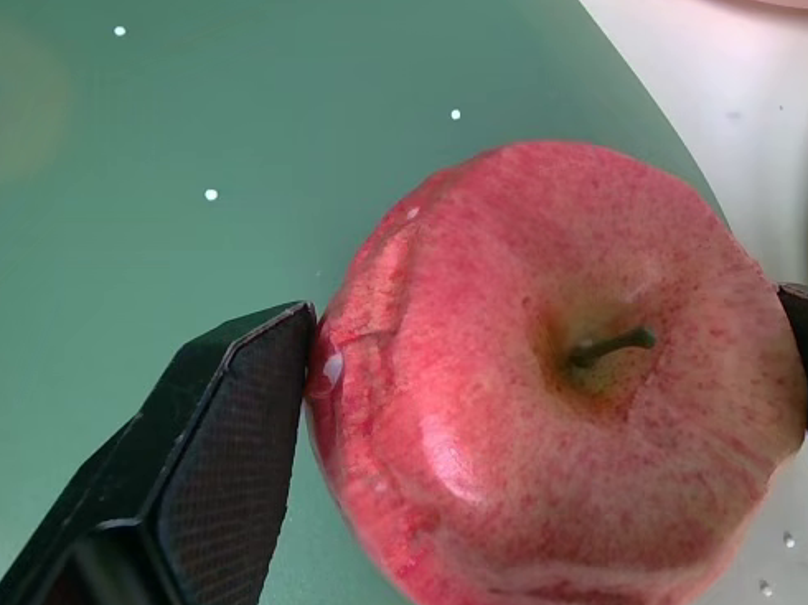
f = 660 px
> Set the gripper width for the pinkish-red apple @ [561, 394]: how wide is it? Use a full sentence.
For the pinkish-red apple @ [561, 394], the width is 6.6 cm.
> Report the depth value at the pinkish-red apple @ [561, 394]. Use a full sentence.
The depth of the pinkish-red apple @ [561, 394] is 8.1 cm.
